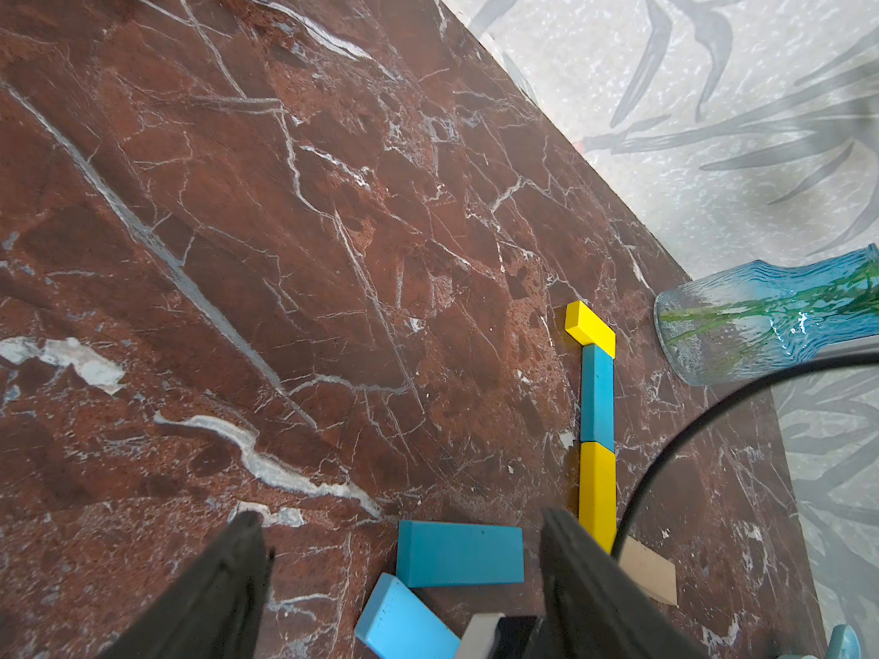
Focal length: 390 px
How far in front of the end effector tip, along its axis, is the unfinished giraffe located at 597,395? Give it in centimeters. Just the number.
22.3
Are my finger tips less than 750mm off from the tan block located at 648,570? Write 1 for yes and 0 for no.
1
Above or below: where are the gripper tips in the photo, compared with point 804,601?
above
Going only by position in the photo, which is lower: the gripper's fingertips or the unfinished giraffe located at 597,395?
the gripper's fingertips
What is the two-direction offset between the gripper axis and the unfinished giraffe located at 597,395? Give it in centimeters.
18.0 to the right / 14.0 down
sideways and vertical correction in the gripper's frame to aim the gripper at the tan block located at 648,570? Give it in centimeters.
20.7 to the right / 24.2 down
